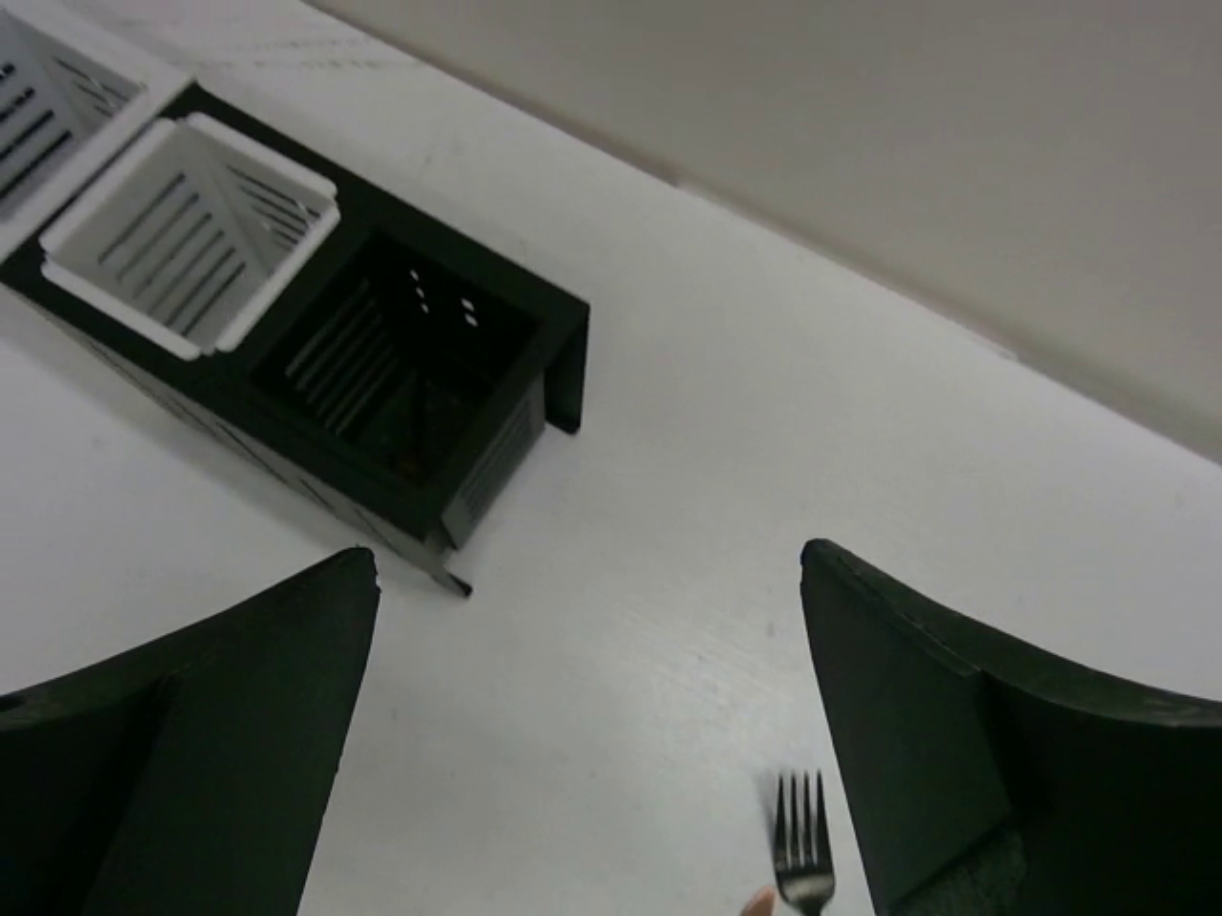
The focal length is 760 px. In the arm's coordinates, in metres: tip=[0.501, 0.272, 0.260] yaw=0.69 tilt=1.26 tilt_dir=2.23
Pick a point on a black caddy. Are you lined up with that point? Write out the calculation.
Black caddy: pixel (411, 363)
Spot straight below the gripper: (565, 685)
Error right in the image: about -0.077 m
Error up in the image: about 0.145 m
Image right, in the arm's axes = (cos(yaw), sin(yaw)) = (cos(0.69), sin(0.69)) = (0.771, 0.637)
Image up, in the arm's axes = (-sin(yaw), cos(yaw)) = (-0.637, 0.771)
Move = error right * image right + error up * image up = -0.077 * (0.771, 0.637) + 0.145 * (-0.637, 0.771) = (-0.152, 0.063) m
New position = tip + move = (0.501, 0.272) + (-0.152, 0.063) = (0.349, 0.335) m
Length of the move = sqrt((-0.152)^2 + 0.063^2) = 0.165 m
Lined up (within 0.02 m)? 0.165 >= 0.02, so no
